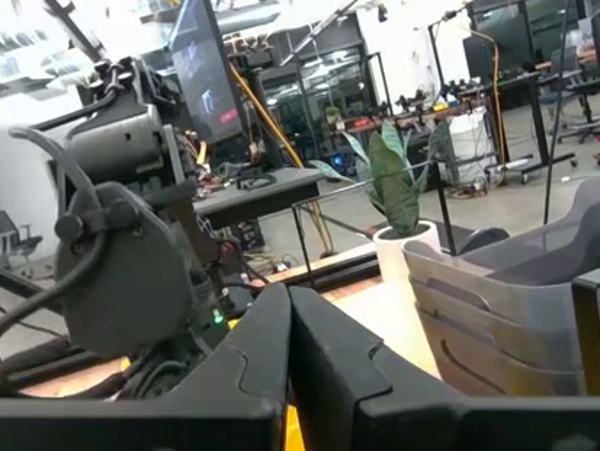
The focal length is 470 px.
(1) Compared to the spot at (510, 354), how much farther from the lens is the spot at (469, 166)?
A: 3.82 m B: 5.58 m C: 2.62 m
Solution: A
(2) Depth reading at the spot at (467, 121)?
A: 2.08 m B: 7.96 m C: 15.58 m D: 4.06 m
Solution: D
(3) What's the length of the vector from the spot at (346, 15) to the spot at (468, 280)?
A: 2.29 m B: 10.52 m C: 4.91 m
Solution: C
(4) How far is the spot at (346, 15) beyond the spot at (186, 188) as seen from the camera?
A: 8.25 m B: 2.36 m C: 1.26 m D: 4.41 m
Solution: D
(5) Which one is closer to the lens, the spot at (468, 280) or the spot at (358, 31), in this image?
A: the spot at (468, 280) B: the spot at (358, 31)
Solution: A
